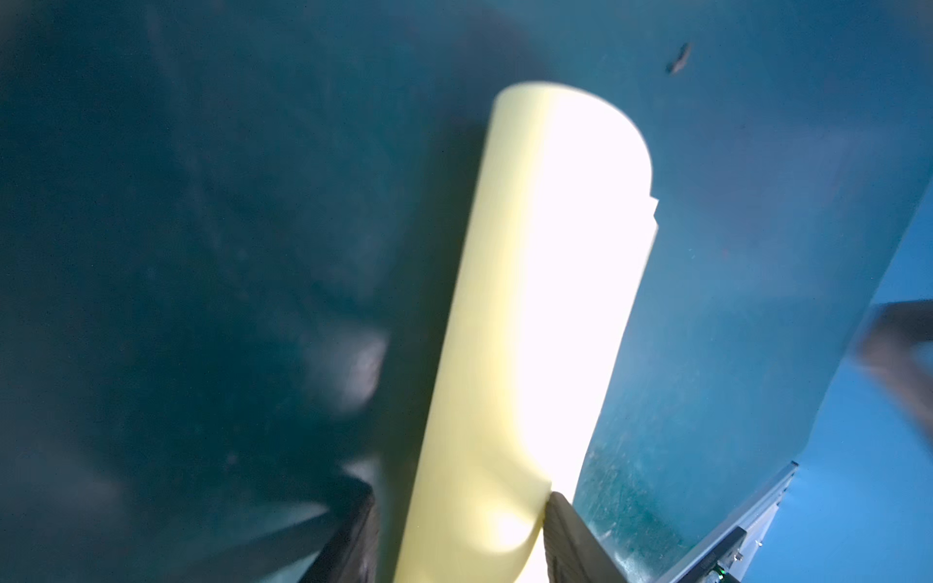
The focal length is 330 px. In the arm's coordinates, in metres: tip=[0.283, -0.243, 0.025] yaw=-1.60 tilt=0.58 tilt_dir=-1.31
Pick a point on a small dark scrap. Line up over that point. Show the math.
Small dark scrap: pixel (678, 63)
Where the gripper would land: (458, 495)
Gap right in the image ≈ 0.087 m
Gap up in the image ≈ 0.116 m
Image right, in the arm's axes = (cos(yaw), sin(yaw)) = (cos(-1.60), sin(-1.60)) = (-0.029, -1.000)
Image up, in the arm's axes = (-sin(yaw), cos(yaw)) = (1.000, -0.029)
Move = gap right × image right + gap up × image up = 0.087 × (-0.029, -1.000) + 0.116 × (1.000, -0.029) = (0.113, -0.090) m
Goal = tip + move = (0.283, -0.243) + (0.113, -0.090) = (0.396, -0.333) m
Distance to move = √(0.113² + (-0.090)²) = 0.144 m
Lined up before the move (within 0.02 m)? 0.144 ≥ 0.02, so no
